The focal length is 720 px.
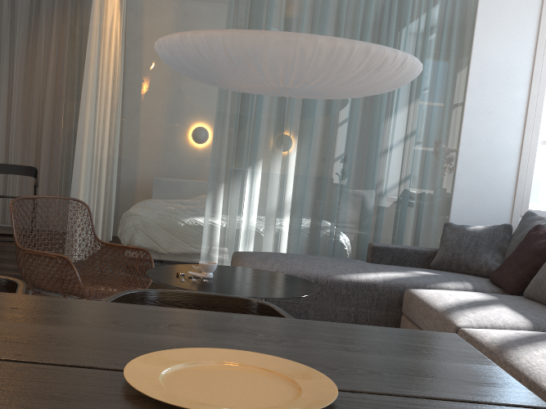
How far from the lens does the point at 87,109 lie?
518 centimetres

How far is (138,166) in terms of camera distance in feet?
17.2

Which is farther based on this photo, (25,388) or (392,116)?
(392,116)

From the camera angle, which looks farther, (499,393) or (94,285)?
(94,285)

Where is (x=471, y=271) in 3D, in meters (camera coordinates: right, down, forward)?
(1.28, 0.44, 4.78)

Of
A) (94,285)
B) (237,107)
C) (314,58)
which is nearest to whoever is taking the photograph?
(314,58)

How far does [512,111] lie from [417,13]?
38.6 inches

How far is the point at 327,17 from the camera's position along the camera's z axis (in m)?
5.25

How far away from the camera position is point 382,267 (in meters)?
4.75

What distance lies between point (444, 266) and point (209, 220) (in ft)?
5.49

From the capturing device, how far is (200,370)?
1262mm

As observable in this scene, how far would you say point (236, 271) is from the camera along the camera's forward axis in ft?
12.3

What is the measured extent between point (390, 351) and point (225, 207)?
12.5 ft

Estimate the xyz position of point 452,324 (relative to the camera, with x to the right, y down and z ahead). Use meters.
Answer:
(0.82, 0.55, 3.36)

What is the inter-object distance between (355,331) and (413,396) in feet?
1.49

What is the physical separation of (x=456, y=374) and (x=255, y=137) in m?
3.96

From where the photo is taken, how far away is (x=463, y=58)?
17.5ft

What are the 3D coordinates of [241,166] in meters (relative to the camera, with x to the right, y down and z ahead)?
(-0.23, -0.27, 5.28)

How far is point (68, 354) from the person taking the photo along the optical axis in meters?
1.27

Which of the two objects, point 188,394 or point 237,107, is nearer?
point 188,394

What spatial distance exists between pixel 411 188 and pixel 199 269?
237 cm

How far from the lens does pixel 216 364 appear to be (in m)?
1.30

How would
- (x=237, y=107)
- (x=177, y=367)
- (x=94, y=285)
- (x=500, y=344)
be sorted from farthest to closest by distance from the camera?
(x=237, y=107) → (x=94, y=285) → (x=500, y=344) → (x=177, y=367)
